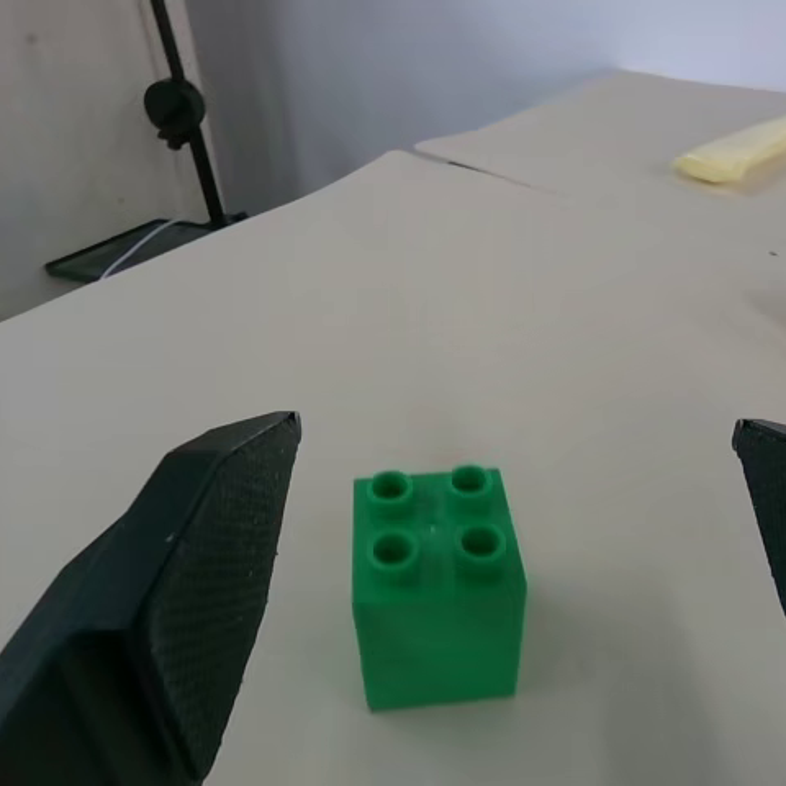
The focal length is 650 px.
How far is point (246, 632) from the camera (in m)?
0.08
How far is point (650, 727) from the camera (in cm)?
12.8
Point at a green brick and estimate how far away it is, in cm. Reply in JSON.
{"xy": [441, 580], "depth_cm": 11.6}
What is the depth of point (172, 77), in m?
0.84
